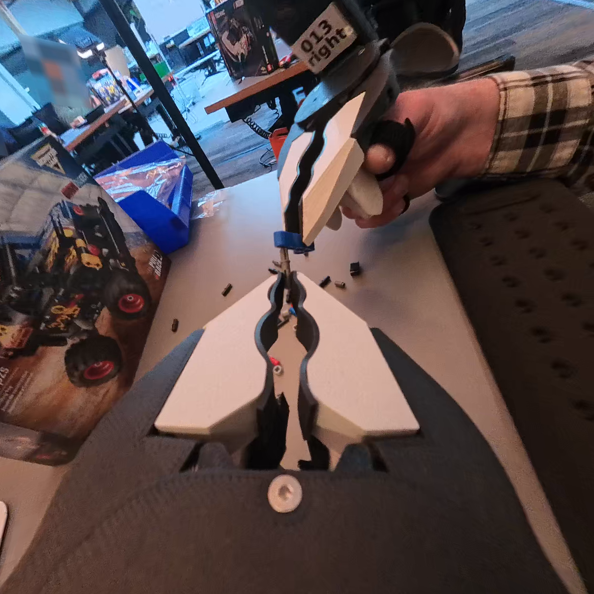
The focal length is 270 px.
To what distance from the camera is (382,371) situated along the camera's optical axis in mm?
79

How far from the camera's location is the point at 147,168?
46.1cm

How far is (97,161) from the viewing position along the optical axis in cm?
213.5

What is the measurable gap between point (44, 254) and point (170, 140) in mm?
3681

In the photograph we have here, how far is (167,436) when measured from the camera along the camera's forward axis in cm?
6.1

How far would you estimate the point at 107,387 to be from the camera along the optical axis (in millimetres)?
254

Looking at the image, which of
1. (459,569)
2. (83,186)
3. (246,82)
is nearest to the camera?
(459,569)

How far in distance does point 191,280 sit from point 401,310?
0.27 metres

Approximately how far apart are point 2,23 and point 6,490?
7.75 metres

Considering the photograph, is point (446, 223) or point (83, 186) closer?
point (446, 223)

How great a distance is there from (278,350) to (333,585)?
209 millimetres

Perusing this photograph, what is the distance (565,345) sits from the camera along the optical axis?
15.9 centimetres

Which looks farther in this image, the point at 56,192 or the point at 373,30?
the point at 56,192

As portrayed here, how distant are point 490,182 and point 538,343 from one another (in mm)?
166

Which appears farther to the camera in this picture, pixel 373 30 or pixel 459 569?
pixel 373 30

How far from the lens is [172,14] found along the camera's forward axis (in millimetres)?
4040

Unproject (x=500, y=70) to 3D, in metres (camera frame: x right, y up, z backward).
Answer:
(0.231, 0.258, -0.327)

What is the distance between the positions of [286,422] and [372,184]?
18.2 cm

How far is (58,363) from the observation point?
0.720ft

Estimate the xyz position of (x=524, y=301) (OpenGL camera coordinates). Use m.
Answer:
(0.147, -0.003, -0.183)

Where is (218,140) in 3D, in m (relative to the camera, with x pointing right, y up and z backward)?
(-0.944, 1.859, -3.255)

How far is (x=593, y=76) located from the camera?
21.2 centimetres

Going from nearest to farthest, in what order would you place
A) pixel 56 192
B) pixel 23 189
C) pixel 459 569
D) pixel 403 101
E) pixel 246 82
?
1. pixel 459 569
2. pixel 403 101
3. pixel 23 189
4. pixel 56 192
5. pixel 246 82
